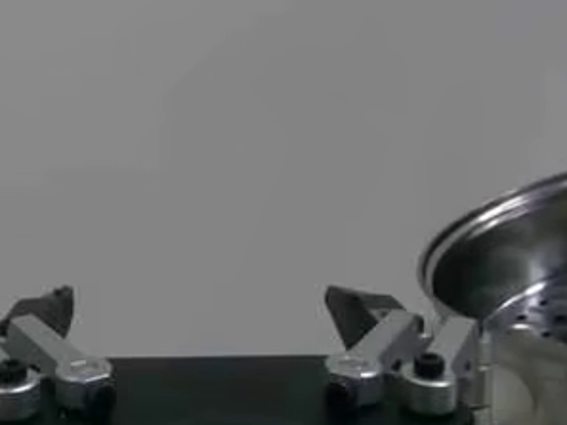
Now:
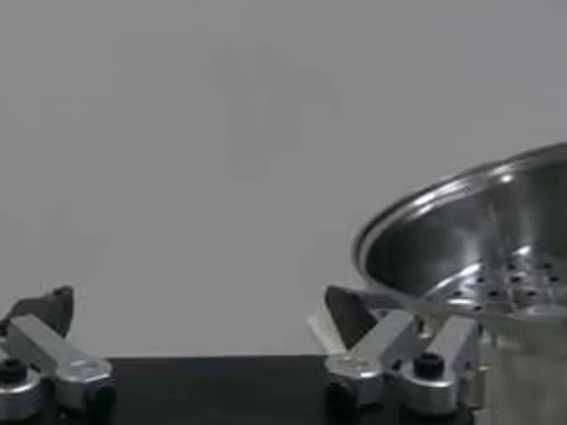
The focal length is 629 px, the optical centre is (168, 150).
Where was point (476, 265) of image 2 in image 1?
[539, 285]
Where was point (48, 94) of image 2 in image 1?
[76, 114]
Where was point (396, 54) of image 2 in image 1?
[436, 64]
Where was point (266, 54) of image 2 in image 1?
[301, 67]
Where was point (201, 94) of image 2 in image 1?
[234, 110]
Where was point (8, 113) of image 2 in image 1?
[34, 135]
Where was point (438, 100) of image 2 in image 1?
[480, 110]
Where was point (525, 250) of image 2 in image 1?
out of view
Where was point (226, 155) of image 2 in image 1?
[261, 173]
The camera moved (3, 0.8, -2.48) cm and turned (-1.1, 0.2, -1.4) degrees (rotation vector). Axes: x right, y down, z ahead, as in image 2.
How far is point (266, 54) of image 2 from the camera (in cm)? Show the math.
Same point in image 1: (301, 67)
Lens distortion: small
Without the rotation = (301, 67) rotated by (1.1, -0.2, 1.4) degrees = (301, 58)
Shift in x = 301 - 266 = 35 px
Pixels from centre = 301 - 168 = 133 px
Depth = (focal length · move right - pixels from centre · move ahead) / shift = (629 · 3 - 133 · (-2.48)) / 35 = (1887 - (-329.84)) / 35 = 2216.84 / 35 = 63.3 cm
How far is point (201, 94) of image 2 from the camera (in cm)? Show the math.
Same point in image 1: (234, 110)
Lens distortion: small
Without the rotation = (234, 110) rotated by (1.1, -0.2, 1.4) degrees = (233, 99)
Shift in x = 233 - 201 = 32 px
Pixels from centre = 233 - 168 = 65 px
Depth = (focal length · move right - pixels from centre · move ahead) / shift = (629 · 3 - 65 · (-2.48)) / 32 = (1887 - (-161.2)) / 32 = 2048.2 / 32 = 64.0 cm
